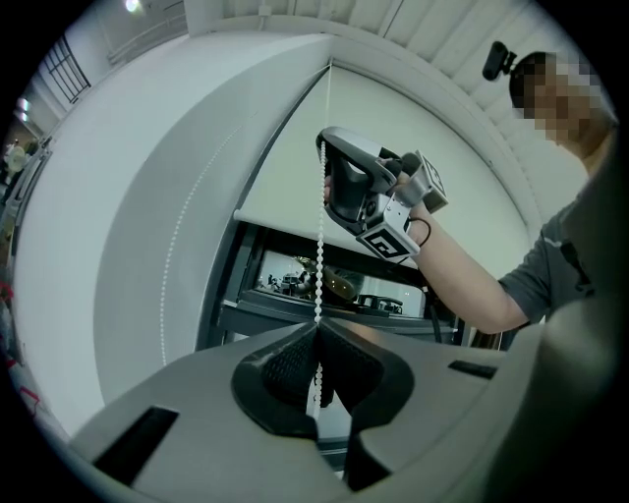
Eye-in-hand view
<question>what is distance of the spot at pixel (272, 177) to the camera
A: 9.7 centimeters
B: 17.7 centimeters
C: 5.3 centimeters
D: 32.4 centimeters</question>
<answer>D</answer>
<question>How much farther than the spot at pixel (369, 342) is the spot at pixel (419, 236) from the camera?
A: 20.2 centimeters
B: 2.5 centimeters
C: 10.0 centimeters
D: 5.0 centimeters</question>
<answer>C</answer>
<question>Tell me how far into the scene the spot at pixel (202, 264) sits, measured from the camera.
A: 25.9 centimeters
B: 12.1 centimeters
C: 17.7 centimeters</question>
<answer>A</answer>
